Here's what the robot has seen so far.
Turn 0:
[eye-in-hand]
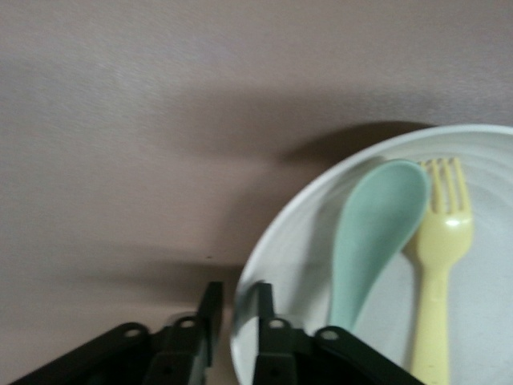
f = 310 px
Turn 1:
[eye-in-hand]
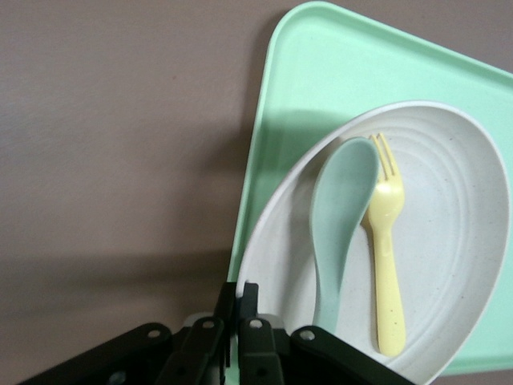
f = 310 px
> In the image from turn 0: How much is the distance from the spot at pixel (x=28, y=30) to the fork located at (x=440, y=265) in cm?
22.2 cm
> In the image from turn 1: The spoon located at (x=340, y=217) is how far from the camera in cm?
17.4 cm
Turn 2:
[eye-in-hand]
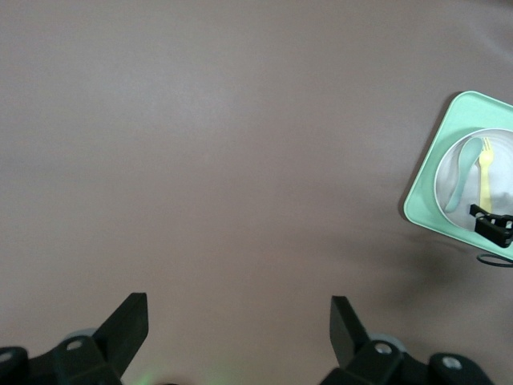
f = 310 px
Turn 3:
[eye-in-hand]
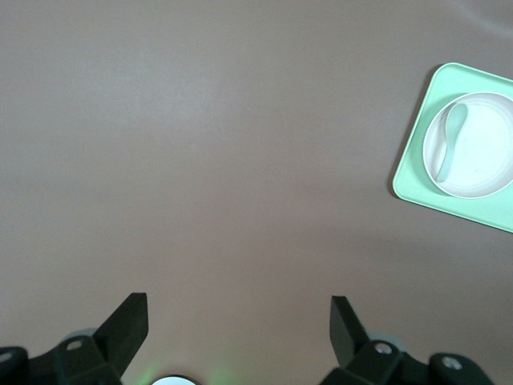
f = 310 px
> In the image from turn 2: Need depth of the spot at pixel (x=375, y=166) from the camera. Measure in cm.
60.7 cm
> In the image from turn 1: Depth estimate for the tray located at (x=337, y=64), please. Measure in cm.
20.3 cm
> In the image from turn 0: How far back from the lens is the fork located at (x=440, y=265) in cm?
15.8 cm
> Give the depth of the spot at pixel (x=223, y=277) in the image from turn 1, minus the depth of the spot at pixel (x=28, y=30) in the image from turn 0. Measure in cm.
7.5 cm
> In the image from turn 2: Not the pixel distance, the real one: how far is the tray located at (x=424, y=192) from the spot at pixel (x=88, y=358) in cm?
63.8 cm
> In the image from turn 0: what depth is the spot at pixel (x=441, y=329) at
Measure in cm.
17.4 cm
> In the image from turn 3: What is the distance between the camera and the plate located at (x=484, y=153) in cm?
59.1 cm
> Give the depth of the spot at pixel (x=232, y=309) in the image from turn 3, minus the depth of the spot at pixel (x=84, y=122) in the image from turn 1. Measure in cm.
50.7 cm
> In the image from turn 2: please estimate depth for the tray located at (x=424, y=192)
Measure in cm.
60.8 cm
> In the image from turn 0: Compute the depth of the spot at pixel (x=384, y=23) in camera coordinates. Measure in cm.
13.9 cm
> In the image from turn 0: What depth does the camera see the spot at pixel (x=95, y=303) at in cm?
17.1 cm
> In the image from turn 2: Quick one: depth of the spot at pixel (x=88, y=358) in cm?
9.9 cm
